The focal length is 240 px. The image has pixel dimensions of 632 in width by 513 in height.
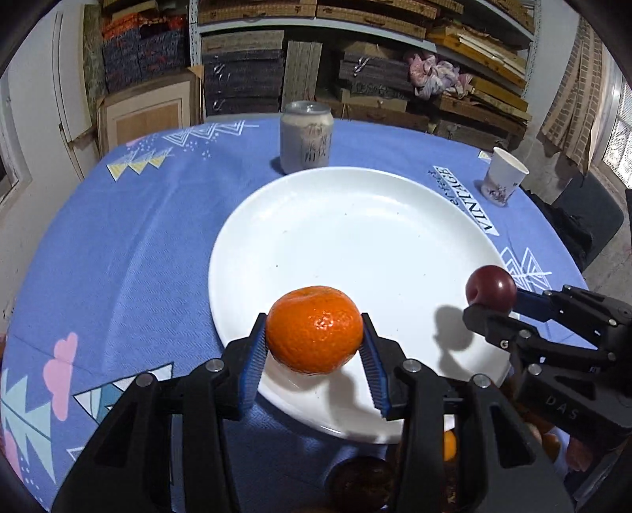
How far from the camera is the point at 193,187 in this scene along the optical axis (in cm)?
26.9

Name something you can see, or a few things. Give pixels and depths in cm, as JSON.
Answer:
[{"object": "orange", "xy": [314, 330], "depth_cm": 9.3}, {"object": "tabletop", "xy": [119, 237], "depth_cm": 20.9}]

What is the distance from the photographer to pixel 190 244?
0.693 feet

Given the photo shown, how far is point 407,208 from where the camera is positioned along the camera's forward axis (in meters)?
0.251

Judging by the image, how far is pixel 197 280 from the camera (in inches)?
7.38

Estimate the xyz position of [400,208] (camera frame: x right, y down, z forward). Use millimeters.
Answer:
(98, -57, 252)

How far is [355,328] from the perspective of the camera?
0.099 metres

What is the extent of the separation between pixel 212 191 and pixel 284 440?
10.36 inches

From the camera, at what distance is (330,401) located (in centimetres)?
12.4

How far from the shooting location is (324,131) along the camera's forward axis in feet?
0.815

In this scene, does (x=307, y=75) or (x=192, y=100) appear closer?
(x=192, y=100)

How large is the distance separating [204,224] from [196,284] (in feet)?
0.239

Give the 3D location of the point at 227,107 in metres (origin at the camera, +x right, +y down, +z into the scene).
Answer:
(-0.435, -0.779, 1.007)

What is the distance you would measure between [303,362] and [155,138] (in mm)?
495

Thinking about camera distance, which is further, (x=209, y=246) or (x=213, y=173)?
(x=213, y=173)

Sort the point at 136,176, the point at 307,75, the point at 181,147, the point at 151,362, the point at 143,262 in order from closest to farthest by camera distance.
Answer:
the point at 151,362, the point at 143,262, the point at 136,176, the point at 181,147, the point at 307,75

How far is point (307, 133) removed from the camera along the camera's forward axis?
0.244 metres

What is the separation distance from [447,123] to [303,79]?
78.2cm
